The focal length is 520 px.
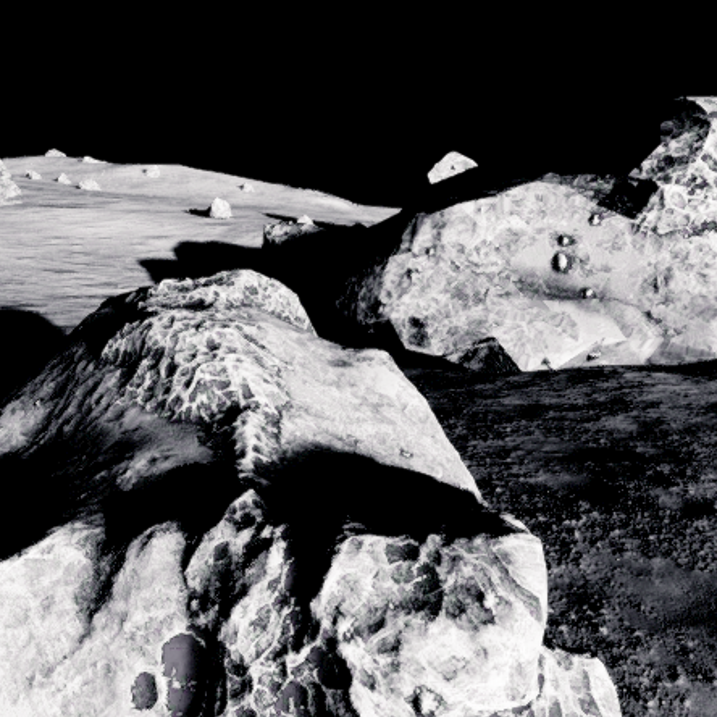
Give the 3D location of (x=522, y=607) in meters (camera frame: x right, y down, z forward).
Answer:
(0.61, 0.94, 2.02)

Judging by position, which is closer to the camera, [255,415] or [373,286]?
[255,415]

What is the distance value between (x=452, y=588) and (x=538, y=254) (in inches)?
531

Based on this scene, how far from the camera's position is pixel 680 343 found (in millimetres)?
13250

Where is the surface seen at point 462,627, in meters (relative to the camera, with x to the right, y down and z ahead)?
(0.38, 0.99, 1.97)

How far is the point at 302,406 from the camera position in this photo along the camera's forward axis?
4.16m

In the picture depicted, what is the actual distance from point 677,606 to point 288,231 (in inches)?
740

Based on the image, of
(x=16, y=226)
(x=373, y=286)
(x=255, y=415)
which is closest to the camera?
(x=255, y=415)

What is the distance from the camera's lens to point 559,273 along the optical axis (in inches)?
556

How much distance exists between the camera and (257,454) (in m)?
3.27

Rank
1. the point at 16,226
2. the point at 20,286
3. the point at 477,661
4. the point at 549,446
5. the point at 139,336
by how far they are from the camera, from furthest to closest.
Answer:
1. the point at 16,226
2. the point at 20,286
3. the point at 549,446
4. the point at 139,336
5. the point at 477,661

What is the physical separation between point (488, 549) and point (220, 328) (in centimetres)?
286

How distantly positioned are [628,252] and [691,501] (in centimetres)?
786

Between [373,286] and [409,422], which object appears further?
[373,286]

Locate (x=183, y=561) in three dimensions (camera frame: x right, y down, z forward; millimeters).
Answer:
(-828, 949, 2383)

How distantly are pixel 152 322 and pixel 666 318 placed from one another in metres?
12.9

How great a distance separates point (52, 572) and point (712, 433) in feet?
38.5

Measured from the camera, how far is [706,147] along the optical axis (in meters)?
13.0

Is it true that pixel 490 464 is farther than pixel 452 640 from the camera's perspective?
Yes

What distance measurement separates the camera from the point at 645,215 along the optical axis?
13306 millimetres

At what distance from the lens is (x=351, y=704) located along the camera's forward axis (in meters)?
1.90

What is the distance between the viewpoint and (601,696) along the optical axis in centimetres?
271

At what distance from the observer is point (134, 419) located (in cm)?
378
